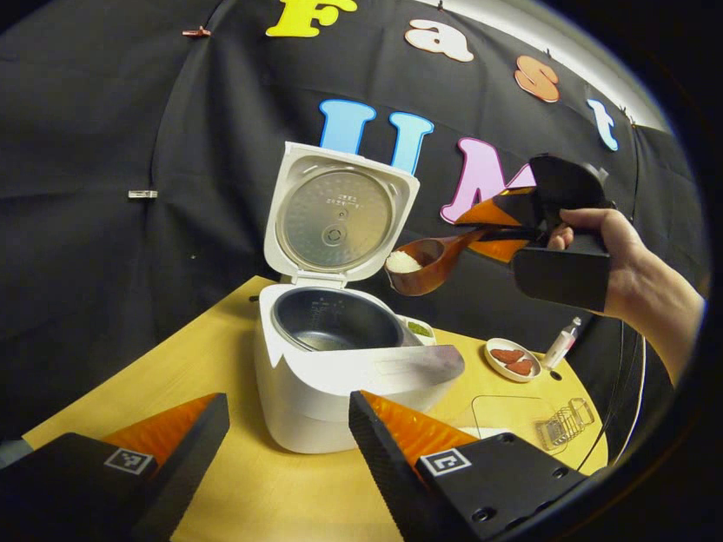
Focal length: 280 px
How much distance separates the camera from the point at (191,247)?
78.7 centimeters.
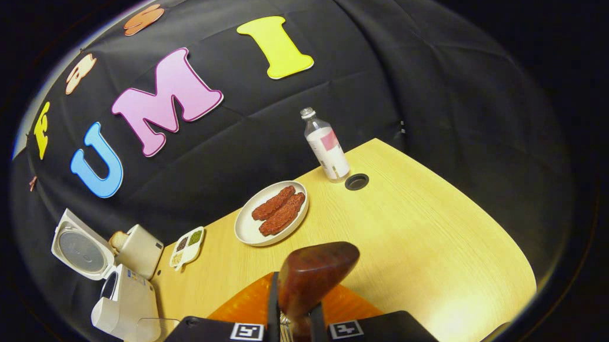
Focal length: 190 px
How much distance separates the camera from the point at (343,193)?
38.6 centimeters.
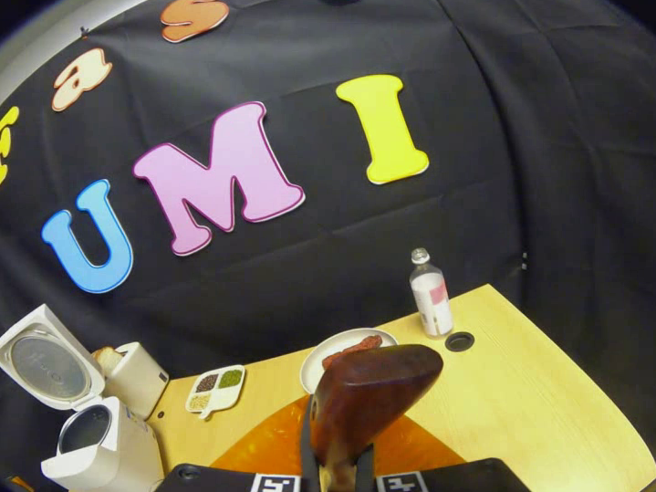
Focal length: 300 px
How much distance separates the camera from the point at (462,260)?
75.5 centimeters.
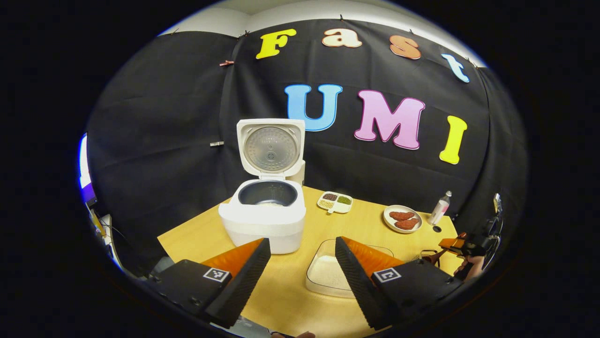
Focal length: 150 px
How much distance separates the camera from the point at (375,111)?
62.3 centimeters.
